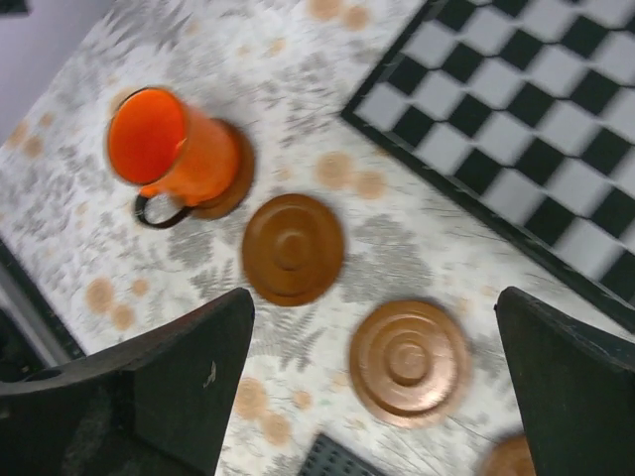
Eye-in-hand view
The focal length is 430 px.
Prompt: Robot, how far are your fingertips from the orange mug? Roughly is fine.
Response: 295 mm

Prompt: Please report the left/right offset of the brown coaster located at x=409, y=354 from the gripper. Roughly is fine.
Response: right by 29 mm

Prompt: What distance is the brown coaster located at x=409, y=354 from the camera at? Roughly is fine.
Response: 377 mm

